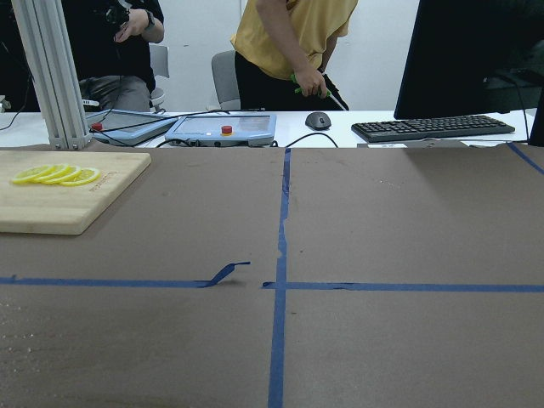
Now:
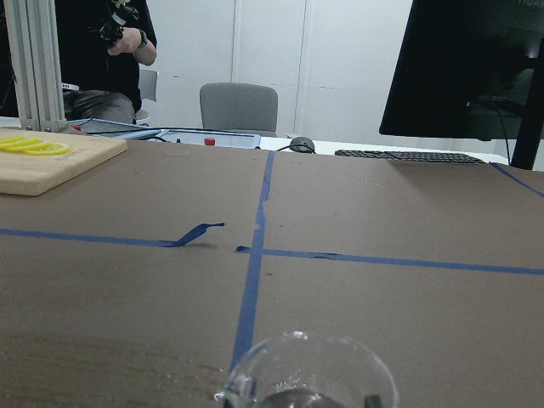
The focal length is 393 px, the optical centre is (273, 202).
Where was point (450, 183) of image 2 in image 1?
[465, 175]
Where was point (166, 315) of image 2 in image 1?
[208, 368]
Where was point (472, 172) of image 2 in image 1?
[487, 157]
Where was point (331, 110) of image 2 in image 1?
[346, 67]
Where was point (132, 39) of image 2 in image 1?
[139, 21]
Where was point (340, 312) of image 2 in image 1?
[357, 353]
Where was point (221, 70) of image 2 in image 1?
[230, 35]
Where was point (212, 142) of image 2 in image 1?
[229, 131]
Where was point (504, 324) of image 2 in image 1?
[504, 355]
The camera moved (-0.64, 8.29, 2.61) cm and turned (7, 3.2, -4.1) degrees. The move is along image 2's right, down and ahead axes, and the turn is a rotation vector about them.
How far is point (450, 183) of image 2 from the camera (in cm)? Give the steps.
In image 1: (465, 175)
Lens distortion: small
Corrected for the turn = (465, 175) rotated by (-7, -3.2, 4.1) degrees = (438, 236)
Parallax in y = 236 - 183 = 53 px
Pixels from centre = 236 - 202 = 34 px
Depth = (focal length * move down - pixels from centre * move ahead) / parallax = (393 * 8.29 - 34 * 2.61) / 53 = (3257.97 - 88.74) / 53 = 3169.23 / 53 = 59.8 cm
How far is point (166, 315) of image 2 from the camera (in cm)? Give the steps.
In image 1: (208, 368)
Lens distortion: small
Corrected for the turn = (208, 368) rotated by (-7, -3.2, 4.1) degrees = (166, 424)
Parallax in y = 424 - 315 = 109 px
Pixels from centre = 424 - 202 = 222 px
Depth = (focal length * move down - pixels from centre * move ahead) / parallax = (393 * 8.29 - 222 * 2.61) / 109 = (3257.97 - 579.42) / 109 = 2678.55 / 109 = 24.6 cm
